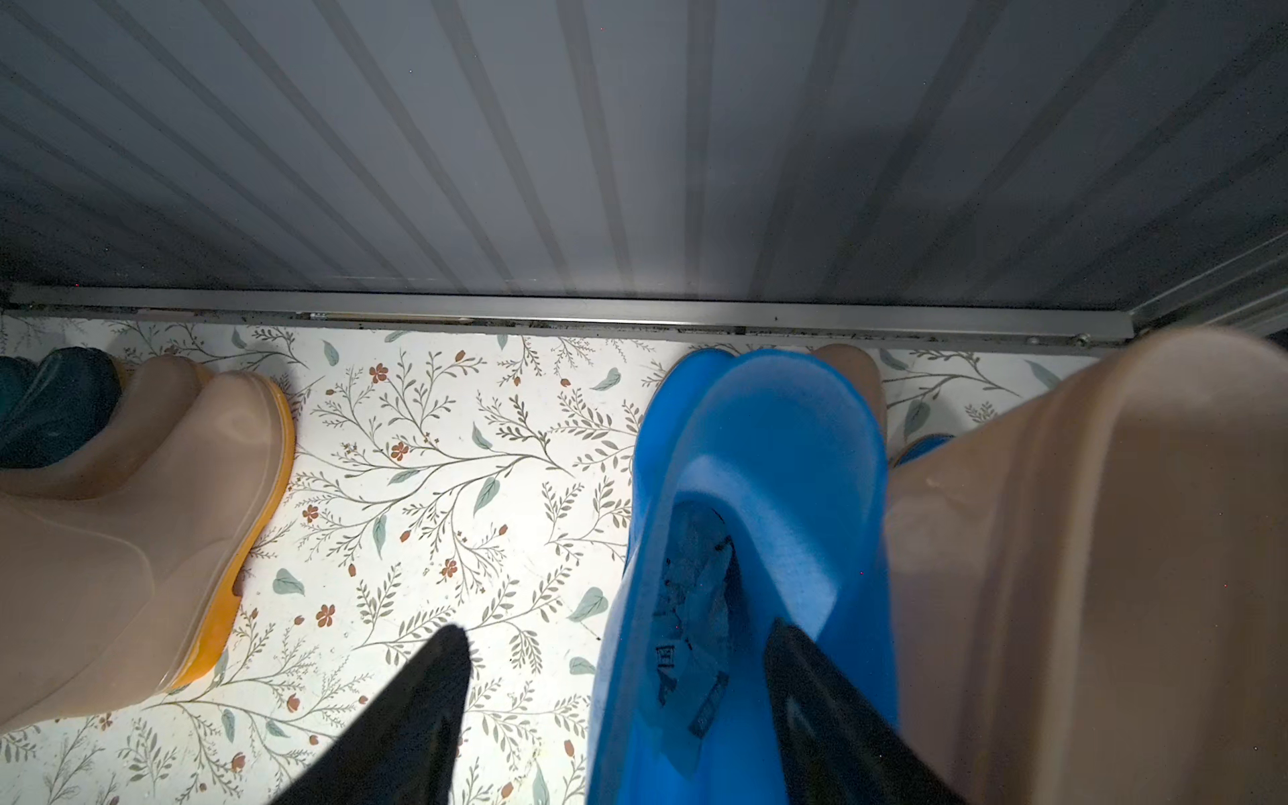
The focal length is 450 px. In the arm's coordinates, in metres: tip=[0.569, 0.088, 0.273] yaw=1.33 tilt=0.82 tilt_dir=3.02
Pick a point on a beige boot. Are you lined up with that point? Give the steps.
Beige boot: pixel (118, 571)
Where the gripper would land if lowered straight down: (626, 652)
Error right in the image ~ -0.359 m
Error up in the image ~ 0.013 m
Image right, in the arm's axes = (cos(yaw), sin(yaw)) = (cos(1.33), sin(1.33)) = (0.238, 0.971)
Image up, in the arm's axes = (-sin(yaw), cos(yaw)) = (-0.971, 0.238)
Move = error right * image right + error up * image up = -0.359 * (0.238, 0.971) + 0.013 * (-0.971, 0.238) = (-0.098, -0.345) m
New position = tip + move = (0.569, 0.088) + (-0.098, -0.345) = (0.471, -0.257) m
Length of the move = sqrt((-0.098)**2 + (-0.345)**2) = 0.359 m
Lined up (within 0.02 m)? 0.359 >= 0.02, so no
